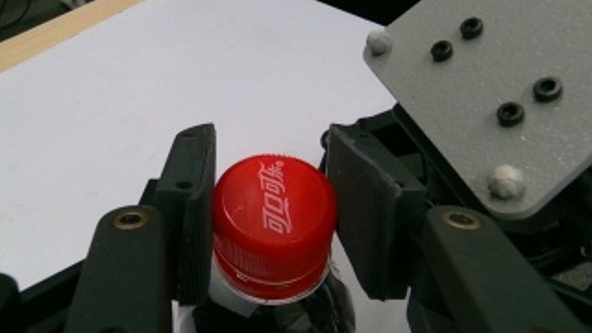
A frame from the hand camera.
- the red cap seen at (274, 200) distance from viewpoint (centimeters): 9.8
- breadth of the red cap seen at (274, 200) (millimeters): 28
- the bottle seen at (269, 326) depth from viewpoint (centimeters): 10.7
